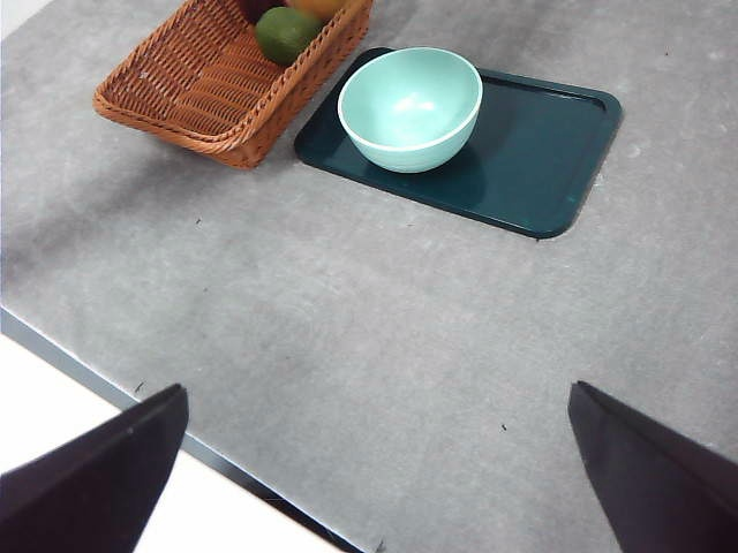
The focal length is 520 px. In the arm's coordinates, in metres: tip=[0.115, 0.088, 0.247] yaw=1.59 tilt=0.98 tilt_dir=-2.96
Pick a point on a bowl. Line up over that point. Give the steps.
Bowl: pixel (411, 107)
Where the gripper would land: (465, 538)
Offset right in the picture ~ -0.017 m
Offset up in the picture ~ 0.353 m
Picture right, in the arm's axes = (cos(yaw), sin(yaw)) = (cos(1.59), sin(1.59)) = (-0.019, 1.000)
Picture up, in the arm's axes = (-sin(yaw), cos(yaw)) = (-1.000, -0.019)
Move = offset right * picture right + offset up * picture up = -0.017 * (-0.019, 1.000) + 0.353 * (-1.000, -0.019) = (-0.353, -0.024) m
Goal = tip + move = (0.115, 0.088) + (-0.353, -0.024) = (-0.238, 0.064) m
Distance to move = sqrt((-0.353)**2 + (-0.024)**2) = 0.354 m
Lined up before the move (within 0.02 m)? 0.354 >= 0.02, so no
